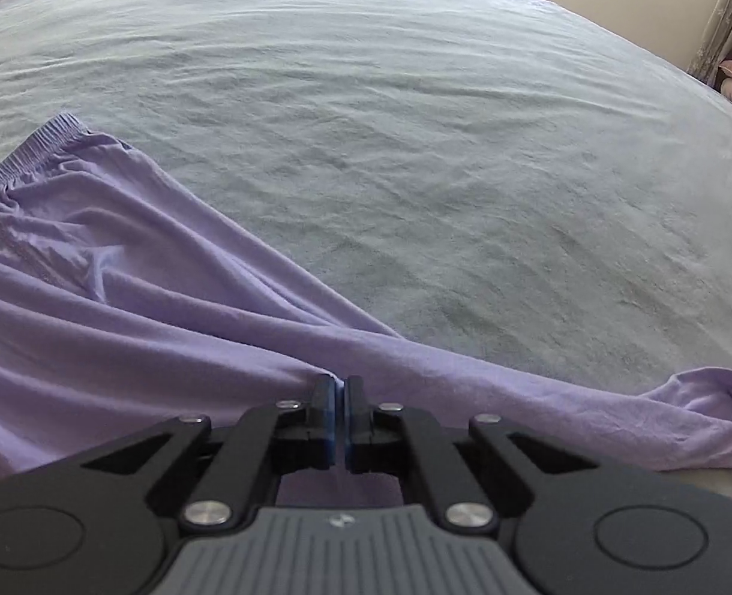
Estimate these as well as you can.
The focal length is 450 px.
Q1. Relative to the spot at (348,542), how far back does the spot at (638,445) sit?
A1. 5.4 inches

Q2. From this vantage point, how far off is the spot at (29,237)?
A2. 8.1 inches

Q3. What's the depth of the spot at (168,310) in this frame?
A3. 6.9 inches

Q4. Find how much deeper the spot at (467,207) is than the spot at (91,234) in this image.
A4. 3.1 inches

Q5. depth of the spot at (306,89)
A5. 14.6 inches

